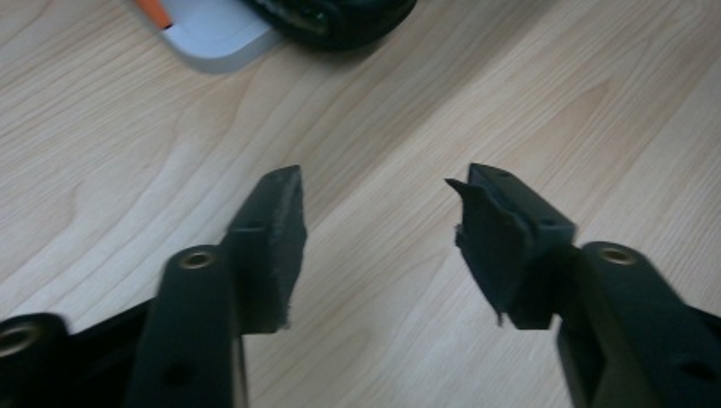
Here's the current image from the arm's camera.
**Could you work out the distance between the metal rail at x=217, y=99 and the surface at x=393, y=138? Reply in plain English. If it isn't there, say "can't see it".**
can't see it

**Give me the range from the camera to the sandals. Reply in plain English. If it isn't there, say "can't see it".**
can't see it

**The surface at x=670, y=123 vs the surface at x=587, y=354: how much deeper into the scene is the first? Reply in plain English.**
Depth difference is 5.4 inches.

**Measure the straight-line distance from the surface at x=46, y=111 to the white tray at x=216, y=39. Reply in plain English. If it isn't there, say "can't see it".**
Approximately 3.2 inches.

